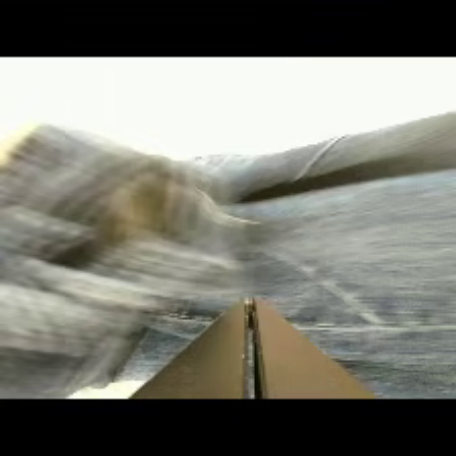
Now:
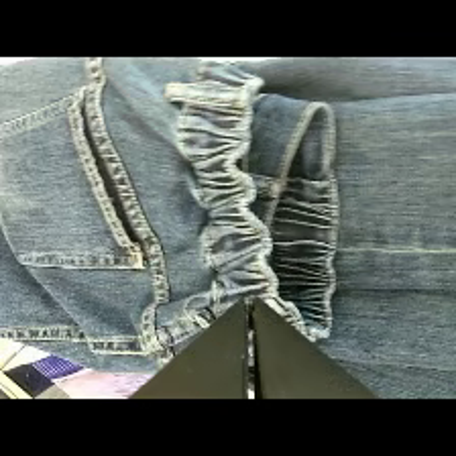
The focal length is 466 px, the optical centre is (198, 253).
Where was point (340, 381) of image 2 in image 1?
on the gripper
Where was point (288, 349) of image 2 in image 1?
on the gripper
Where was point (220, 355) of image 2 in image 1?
on the gripper
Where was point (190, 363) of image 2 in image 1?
on the gripper
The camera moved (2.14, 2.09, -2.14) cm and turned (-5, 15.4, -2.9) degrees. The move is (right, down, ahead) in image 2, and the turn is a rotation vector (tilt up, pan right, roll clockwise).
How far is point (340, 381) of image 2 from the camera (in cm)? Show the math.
Match in image 1: it moves with the camera, so can't triangulate
Depth: about 10.5 cm
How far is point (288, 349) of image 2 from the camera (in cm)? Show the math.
Match in image 1: it moves with the camera, so can't triangulate
Depth: about 12.3 cm
